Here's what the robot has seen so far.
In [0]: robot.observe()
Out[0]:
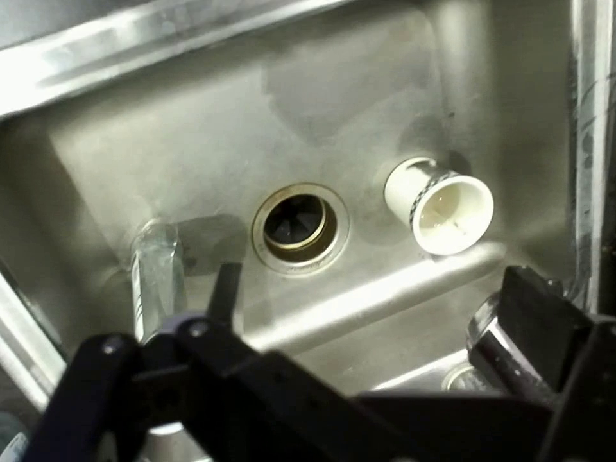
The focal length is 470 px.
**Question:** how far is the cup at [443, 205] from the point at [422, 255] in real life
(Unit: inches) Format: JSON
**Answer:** {"estimate_in": 4}

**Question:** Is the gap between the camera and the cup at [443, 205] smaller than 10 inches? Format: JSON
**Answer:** {"estimate": false}

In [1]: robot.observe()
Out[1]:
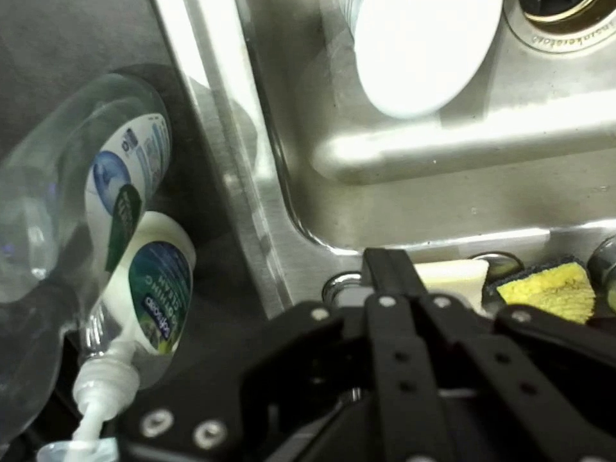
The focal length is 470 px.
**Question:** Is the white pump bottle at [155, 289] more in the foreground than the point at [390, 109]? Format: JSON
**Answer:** {"estimate": false}

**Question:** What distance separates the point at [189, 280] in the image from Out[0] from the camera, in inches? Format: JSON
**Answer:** {"estimate_in": 21}

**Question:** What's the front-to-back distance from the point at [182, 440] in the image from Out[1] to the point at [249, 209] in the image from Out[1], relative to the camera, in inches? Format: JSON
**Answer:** {"estimate_in": 10}

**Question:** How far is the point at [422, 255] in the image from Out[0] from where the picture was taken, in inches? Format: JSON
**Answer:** {"estimate_in": 23}

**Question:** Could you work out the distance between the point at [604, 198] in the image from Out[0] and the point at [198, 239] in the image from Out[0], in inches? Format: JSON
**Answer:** {"estimate_in": 16}

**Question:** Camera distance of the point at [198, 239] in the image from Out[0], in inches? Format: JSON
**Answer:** {"estimate_in": 20}

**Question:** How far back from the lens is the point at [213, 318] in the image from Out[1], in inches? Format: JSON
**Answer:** {"estimate_in": 16}

